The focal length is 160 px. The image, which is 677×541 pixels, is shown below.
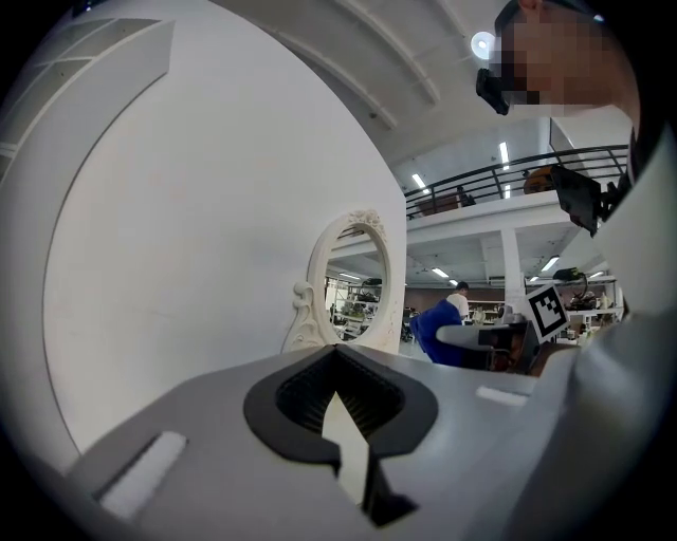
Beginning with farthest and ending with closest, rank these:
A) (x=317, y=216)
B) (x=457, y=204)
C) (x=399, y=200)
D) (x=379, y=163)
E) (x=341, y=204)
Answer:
1. (x=457, y=204)
2. (x=399, y=200)
3. (x=379, y=163)
4. (x=341, y=204)
5. (x=317, y=216)

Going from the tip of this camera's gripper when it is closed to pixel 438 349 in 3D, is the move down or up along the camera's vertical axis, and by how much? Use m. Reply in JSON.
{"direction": "down", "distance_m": 0.055}

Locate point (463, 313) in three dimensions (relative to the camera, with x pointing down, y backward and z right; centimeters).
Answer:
(59.7, -172.0, 169.1)

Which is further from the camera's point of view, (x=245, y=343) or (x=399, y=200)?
(x=399, y=200)

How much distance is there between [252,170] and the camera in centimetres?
47.9

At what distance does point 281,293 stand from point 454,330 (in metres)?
0.502

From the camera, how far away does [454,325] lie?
17.4 cm

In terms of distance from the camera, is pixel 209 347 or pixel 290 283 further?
pixel 290 283

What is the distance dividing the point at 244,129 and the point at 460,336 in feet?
2.766

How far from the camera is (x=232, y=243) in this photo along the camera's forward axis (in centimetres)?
44.4

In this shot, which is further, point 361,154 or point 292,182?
point 361,154

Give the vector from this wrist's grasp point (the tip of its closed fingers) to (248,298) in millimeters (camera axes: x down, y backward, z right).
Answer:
(44, -358, -282)

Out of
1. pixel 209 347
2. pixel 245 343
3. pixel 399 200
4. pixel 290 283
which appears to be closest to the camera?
pixel 209 347

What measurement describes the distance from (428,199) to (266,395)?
3.853m

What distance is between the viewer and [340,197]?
0.745m

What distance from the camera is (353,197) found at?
808mm

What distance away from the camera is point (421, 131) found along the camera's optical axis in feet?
10.209

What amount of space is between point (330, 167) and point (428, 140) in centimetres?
427.5

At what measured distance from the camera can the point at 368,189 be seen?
2.956 feet

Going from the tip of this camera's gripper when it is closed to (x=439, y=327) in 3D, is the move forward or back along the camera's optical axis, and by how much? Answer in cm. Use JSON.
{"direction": "forward", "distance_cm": 7.6}

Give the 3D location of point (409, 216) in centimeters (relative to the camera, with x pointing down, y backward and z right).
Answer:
(-114.0, -323.7, 165.6)

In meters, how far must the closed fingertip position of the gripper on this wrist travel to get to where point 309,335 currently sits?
0.492

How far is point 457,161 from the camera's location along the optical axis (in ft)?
10.543

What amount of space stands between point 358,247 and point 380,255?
173 millimetres

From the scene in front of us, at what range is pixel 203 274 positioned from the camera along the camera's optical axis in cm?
38.8

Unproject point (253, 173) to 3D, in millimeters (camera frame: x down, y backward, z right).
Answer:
(-332, -482, -286)

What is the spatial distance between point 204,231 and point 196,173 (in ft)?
0.639
